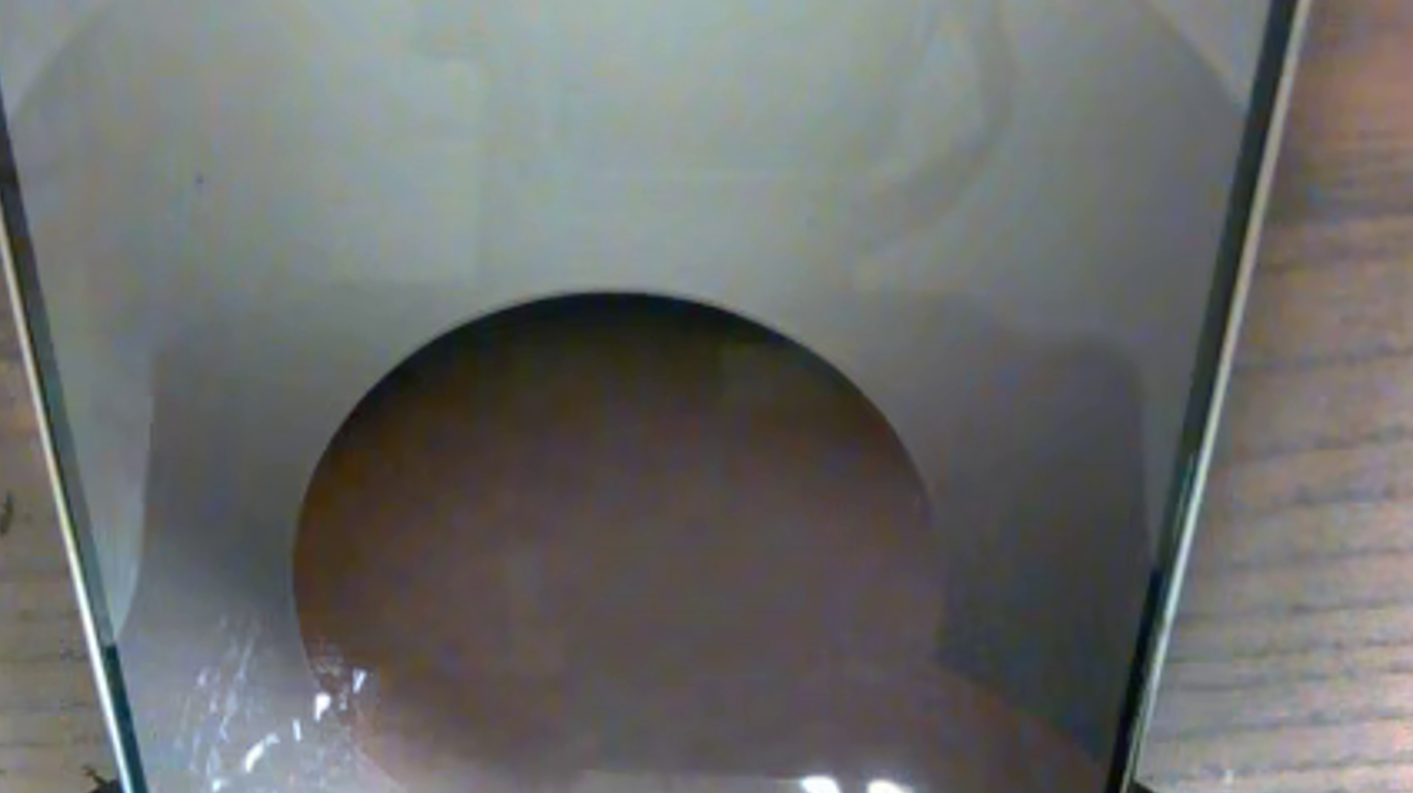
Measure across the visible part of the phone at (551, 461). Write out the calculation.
Physical span ≈ 8.4 cm
Edge pixels: (51, 461), (1204, 461)
Apparent span = 1204 - 51 = 1153 px
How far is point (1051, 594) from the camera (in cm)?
7.8
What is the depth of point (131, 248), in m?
0.07
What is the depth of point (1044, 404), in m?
0.07
